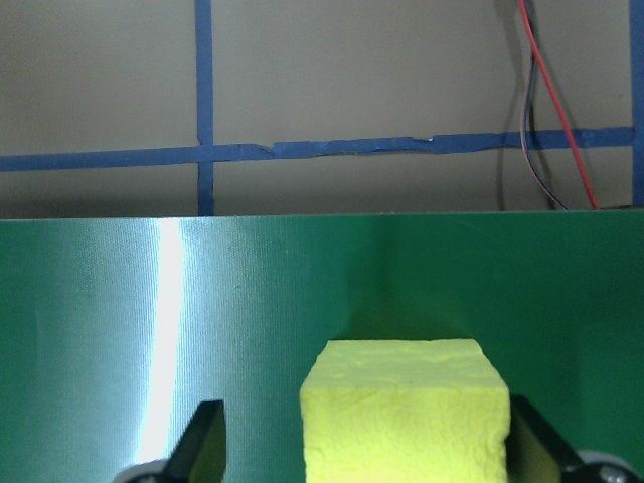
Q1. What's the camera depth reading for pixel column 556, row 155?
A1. 245 mm

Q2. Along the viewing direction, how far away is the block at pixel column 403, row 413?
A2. 138 mm

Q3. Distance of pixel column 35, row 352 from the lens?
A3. 217 mm

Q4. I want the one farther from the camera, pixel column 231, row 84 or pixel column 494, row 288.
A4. Pixel column 231, row 84

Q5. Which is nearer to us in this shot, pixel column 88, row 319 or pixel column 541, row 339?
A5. Pixel column 541, row 339

